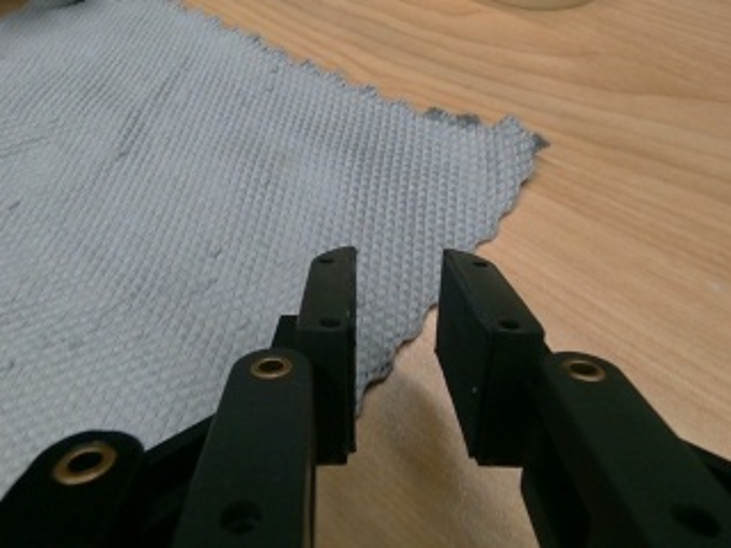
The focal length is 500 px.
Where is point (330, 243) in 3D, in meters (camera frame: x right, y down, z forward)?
(-0.010, -0.009, 0.145)

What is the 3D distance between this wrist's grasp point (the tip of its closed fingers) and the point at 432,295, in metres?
0.025

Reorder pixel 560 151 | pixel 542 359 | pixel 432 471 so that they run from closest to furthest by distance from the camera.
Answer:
1. pixel 542 359
2. pixel 432 471
3. pixel 560 151

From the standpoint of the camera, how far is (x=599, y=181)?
157 millimetres

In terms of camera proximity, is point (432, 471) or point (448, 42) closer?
point (432, 471)

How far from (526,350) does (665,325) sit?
78 mm

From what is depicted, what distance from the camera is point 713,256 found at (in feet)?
0.460

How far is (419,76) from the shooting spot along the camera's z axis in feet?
0.621

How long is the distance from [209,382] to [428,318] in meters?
0.058

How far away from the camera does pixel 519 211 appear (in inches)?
5.93

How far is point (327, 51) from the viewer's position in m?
0.201

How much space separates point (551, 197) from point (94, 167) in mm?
149

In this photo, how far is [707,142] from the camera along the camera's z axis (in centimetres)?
16.7

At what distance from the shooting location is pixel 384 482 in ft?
0.363

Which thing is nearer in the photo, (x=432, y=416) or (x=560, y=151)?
(x=432, y=416)

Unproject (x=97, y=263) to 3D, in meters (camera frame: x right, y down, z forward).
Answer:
(-0.078, -0.003, 0.143)

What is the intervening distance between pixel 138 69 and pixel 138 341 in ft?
0.404

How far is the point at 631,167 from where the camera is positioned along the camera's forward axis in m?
0.160

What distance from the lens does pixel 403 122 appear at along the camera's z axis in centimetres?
17.4

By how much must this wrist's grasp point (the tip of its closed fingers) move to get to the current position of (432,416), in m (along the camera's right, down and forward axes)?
(0.009, 0.028, 0.006)

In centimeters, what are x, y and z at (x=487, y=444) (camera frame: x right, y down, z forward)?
(1.9, 2.6, 7.7)

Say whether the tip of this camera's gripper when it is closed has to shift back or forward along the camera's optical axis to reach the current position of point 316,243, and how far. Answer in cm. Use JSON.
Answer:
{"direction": "forward", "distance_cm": 3.3}

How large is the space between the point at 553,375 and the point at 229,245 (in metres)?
0.104

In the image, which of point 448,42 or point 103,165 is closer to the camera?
point 103,165

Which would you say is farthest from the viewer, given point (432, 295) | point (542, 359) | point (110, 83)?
point (110, 83)

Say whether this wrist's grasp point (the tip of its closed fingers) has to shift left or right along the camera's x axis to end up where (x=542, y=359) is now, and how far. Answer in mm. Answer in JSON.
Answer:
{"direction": "right", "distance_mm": 18}

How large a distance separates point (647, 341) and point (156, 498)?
11.8 cm
